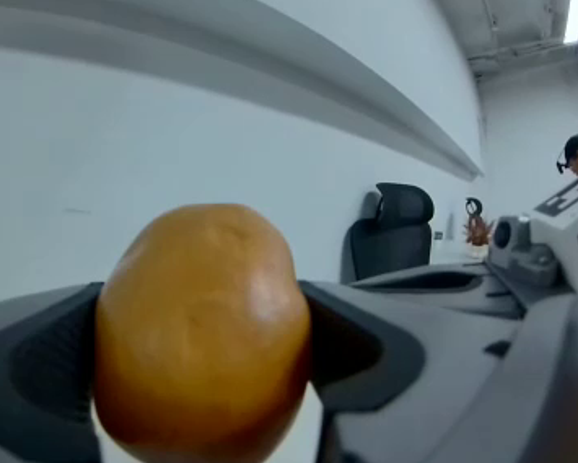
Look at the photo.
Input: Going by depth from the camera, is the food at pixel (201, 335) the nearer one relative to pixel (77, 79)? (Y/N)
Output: Y.
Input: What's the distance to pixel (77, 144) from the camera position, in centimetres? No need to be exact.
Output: 29 centimetres.
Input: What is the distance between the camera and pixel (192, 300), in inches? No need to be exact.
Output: 3 inches.
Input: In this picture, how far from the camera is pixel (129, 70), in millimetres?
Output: 323 millimetres.
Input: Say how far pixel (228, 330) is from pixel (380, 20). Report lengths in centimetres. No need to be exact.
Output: 105 centimetres.
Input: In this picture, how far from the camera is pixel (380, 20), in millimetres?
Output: 701 millimetres.
